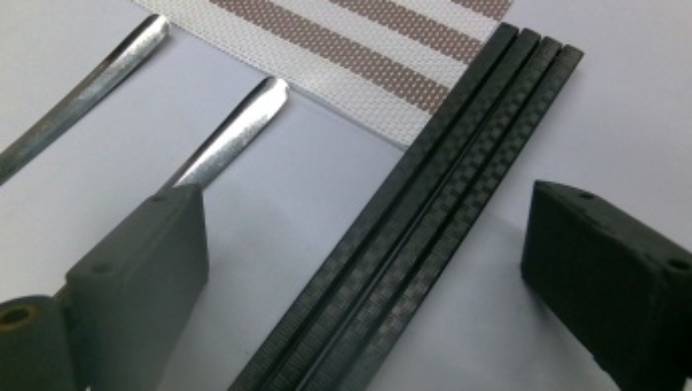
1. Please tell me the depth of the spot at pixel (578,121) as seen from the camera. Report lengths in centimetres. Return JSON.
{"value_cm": 12.4}
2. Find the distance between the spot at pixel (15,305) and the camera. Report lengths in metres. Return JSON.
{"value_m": 0.057}
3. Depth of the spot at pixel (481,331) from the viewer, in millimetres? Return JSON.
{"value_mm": 98}
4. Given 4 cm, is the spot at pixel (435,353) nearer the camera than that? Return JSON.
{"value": false}
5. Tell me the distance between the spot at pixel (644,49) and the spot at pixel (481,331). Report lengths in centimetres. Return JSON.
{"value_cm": 10.6}
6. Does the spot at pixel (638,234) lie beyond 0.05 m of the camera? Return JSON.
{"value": true}
